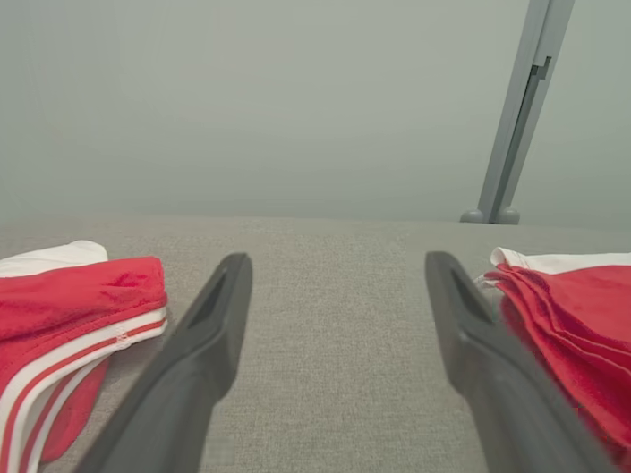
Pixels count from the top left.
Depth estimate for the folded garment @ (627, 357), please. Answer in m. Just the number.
0.186

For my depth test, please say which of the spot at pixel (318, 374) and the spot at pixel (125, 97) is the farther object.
spot at pixel (125, 97)

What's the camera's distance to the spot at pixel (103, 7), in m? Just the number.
0.603

